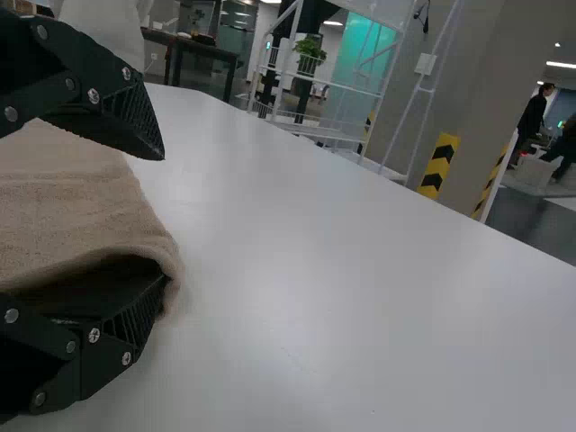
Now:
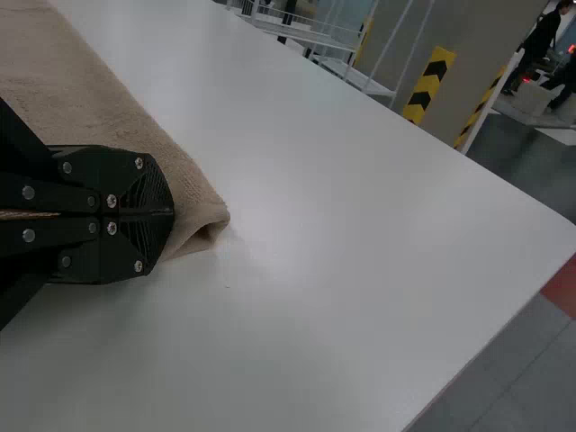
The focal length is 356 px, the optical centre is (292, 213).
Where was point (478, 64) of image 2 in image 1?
[482, 145]
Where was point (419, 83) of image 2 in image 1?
[429, 166]
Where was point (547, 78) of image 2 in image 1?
[544, 151]
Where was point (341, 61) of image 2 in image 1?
[352, 151]
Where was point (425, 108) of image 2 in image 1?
[438, 188]
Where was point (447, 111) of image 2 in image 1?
[459, 189]
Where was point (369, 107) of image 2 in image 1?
[416, 200]
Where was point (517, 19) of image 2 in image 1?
[510, 105]
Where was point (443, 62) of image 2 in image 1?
[449, 146]
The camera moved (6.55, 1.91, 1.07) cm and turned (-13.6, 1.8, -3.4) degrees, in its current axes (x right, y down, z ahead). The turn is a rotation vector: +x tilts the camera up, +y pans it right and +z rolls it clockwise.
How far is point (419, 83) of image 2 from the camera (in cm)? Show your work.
Same point in image 1: (429, 166)
Lens distortion: small
Corrected for the turn = (429, 166) rotated by (13.6, -1.8, 3.4) degrees = (429, 85)
Disparity in x = 429 - 419 = 10 px
Pixels from centre = 429 - 292 = 137 px
Depth = (focal length × move right - pixels from centre × move ahead) / disparity = (356 × 6.55 - 137 × 1.07) / 10 = (2331.8 - 146.59) / 10 = 2185.21 / 10 = 218.5 cm
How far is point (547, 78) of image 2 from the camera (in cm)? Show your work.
Same point in image 1: (544, 151)
Lens distortion: small
Corrected for the turn = (544, 151) rotated by (13.6, -1.8, 3.4) degrees = (550, 77)
Disparity in x = 550 - 547 = 3 px, too small to triangulate
Estimated depth ≈ 696.8 cm
